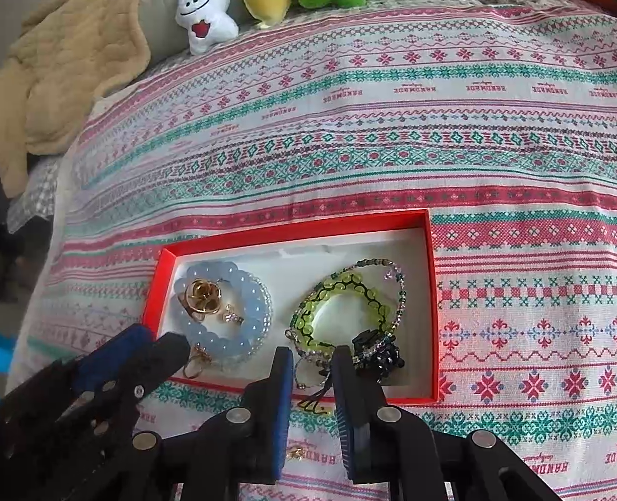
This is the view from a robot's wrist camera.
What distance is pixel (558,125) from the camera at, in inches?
Seen from the camera, pixel (558,125) lies at a depth of 7.8in.
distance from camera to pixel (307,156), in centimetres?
Looking through the camera, pixel (307,156) is about 24.9cm away.
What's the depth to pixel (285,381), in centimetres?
Pixel (285,381) sits 9.5cm from the camera.
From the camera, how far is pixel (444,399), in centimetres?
The estimated depth of pixel (444,399) from the camera is 14.9cm.
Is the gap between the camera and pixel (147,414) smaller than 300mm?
Yes
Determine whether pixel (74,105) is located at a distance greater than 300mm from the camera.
Yes
